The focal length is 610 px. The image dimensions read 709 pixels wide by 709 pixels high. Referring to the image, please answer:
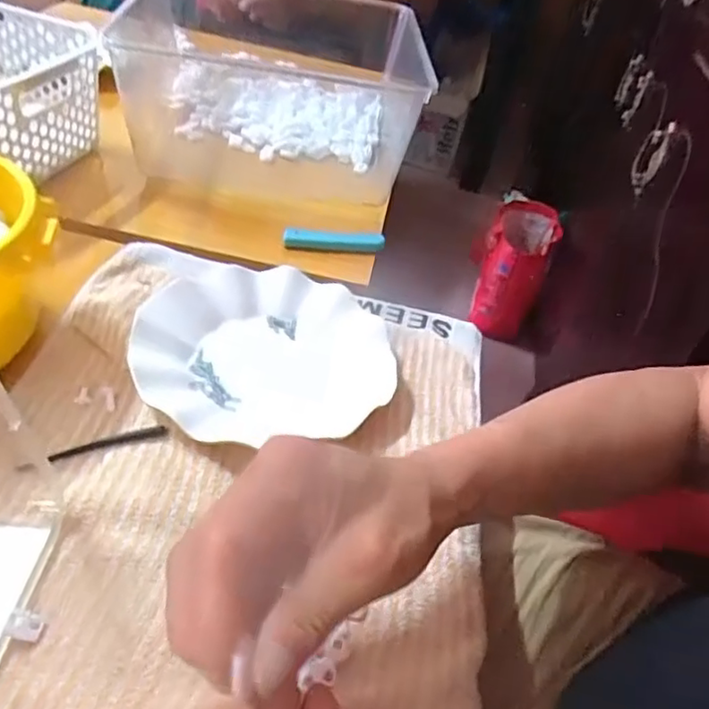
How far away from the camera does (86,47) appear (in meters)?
0.606

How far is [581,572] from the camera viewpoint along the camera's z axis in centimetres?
42.8

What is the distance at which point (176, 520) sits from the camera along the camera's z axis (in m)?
0.358

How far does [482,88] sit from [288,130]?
115.8 centimetres

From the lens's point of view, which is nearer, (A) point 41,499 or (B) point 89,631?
(B) point 89,631

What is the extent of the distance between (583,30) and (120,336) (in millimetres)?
1437

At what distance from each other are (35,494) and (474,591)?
0.841 ft

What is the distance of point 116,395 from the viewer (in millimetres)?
413

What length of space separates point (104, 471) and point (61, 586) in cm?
7.2

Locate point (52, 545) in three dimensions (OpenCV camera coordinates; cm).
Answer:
(-16.7, 10.5, 33.9)

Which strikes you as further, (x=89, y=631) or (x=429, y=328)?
(x=429, y=328)

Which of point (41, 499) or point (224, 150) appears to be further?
point (224, 150)

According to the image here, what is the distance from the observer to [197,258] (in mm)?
549

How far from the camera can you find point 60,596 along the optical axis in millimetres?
316

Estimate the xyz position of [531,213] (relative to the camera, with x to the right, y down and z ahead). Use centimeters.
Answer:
(40.0, -31.9, 139.1)

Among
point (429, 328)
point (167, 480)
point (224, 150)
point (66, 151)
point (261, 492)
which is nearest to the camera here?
point (261, 492)

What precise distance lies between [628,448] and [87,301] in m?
0.402

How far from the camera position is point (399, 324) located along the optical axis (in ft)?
1.731

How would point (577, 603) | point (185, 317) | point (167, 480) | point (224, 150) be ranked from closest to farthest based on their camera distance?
point (167, 480) → point (577, 603) → point (185, 317) → point (224, 150)

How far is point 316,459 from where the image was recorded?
241 mm

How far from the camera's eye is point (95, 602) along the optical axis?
317 mm

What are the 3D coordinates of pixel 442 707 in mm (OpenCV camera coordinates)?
(44, 175, 304)

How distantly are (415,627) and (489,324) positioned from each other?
1.084m
